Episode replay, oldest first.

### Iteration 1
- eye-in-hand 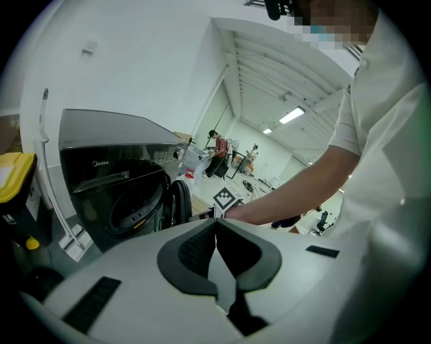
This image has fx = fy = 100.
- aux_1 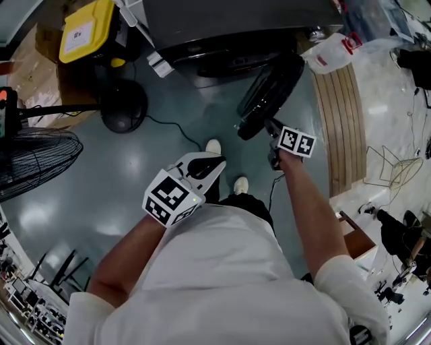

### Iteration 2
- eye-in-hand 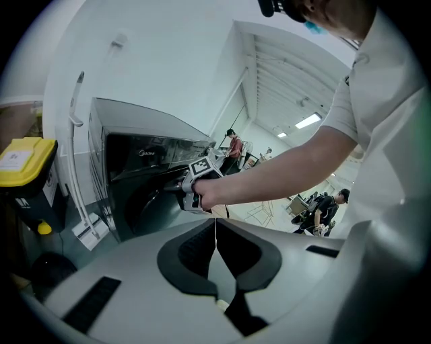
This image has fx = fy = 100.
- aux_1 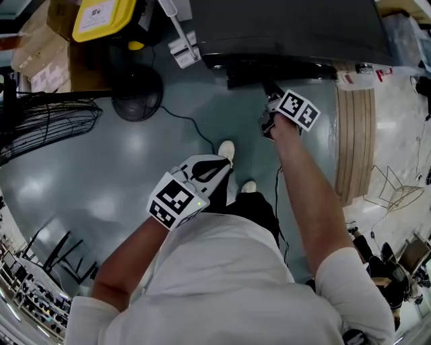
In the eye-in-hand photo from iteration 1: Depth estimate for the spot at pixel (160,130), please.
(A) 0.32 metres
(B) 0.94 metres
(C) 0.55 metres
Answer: (C) 0.55 metres
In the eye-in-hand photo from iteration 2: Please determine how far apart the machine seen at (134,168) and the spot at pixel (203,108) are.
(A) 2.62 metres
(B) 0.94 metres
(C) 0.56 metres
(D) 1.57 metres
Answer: (D) 1.57 metres
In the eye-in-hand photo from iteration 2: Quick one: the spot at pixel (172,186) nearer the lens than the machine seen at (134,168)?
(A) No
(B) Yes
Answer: (A) No
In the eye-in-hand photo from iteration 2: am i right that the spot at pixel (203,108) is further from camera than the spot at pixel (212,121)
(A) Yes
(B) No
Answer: (B) No
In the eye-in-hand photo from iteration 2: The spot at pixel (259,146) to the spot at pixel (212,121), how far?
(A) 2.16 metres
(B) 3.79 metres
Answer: (B) 3.79 metres
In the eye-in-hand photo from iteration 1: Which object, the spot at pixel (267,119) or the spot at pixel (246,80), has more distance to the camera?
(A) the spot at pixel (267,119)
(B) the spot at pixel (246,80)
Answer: (A) the spot at pixel (267,119)
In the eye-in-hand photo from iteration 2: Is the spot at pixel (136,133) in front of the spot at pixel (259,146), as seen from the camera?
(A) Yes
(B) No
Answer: (A) Yes
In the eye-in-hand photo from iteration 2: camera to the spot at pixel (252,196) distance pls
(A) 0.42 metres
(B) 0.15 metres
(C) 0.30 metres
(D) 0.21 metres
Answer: (D) 0.21 metres
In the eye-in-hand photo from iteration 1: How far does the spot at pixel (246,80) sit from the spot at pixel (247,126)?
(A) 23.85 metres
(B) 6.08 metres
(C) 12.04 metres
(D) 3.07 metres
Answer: (D) 3.07 metres
